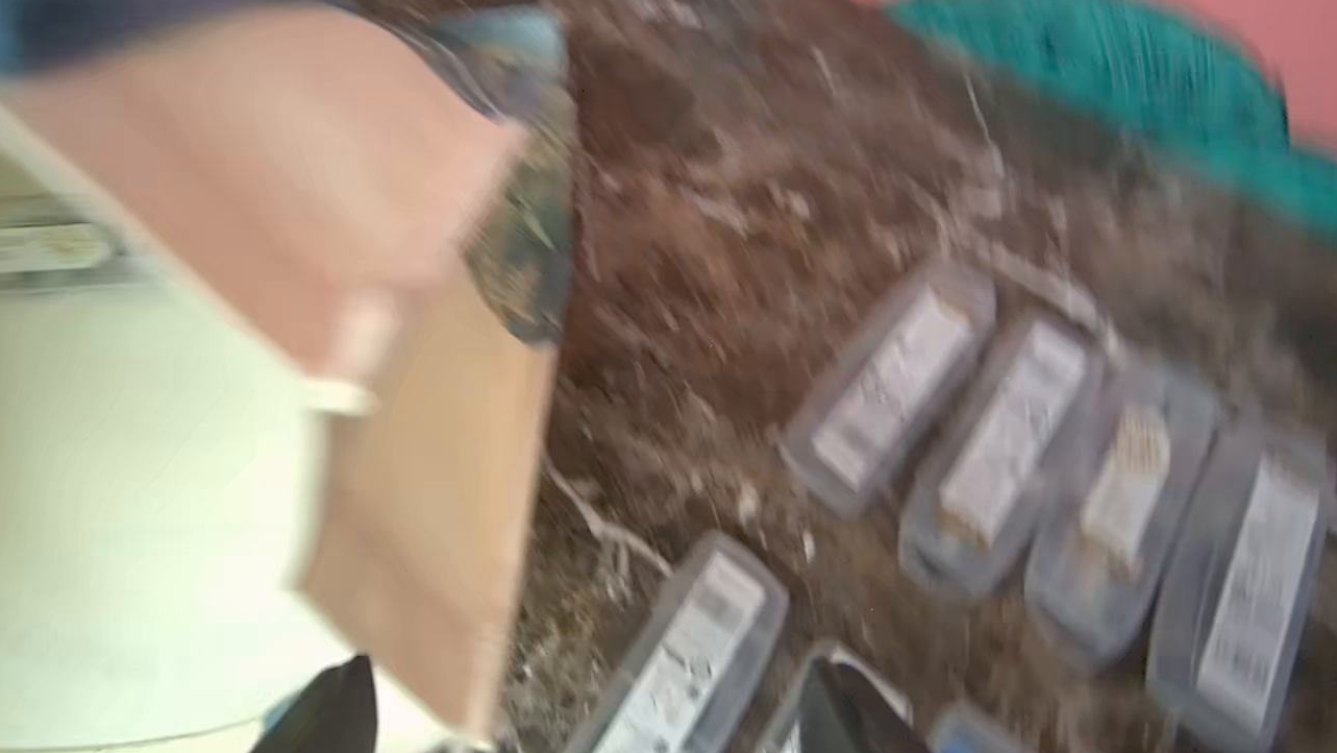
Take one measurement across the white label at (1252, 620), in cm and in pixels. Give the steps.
Physical size ≈ 11.1 cm
Endpoints: (1225, 712), (1296, 479)
Apparent size = √((1296 − 1225)² + (712 − 479)²) = 244 px
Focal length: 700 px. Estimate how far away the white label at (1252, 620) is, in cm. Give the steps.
Distance = focal length × physical size / apparent size = 700 × 11.1 / 244 = 31.8 cm
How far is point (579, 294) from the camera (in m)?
0.373
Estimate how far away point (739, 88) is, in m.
0.444
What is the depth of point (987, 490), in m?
0.321
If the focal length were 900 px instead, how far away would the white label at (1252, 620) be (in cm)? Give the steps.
Distance = focal length × physical size / apparent size = 900 × 11.1 / 244 = 40.9 cm
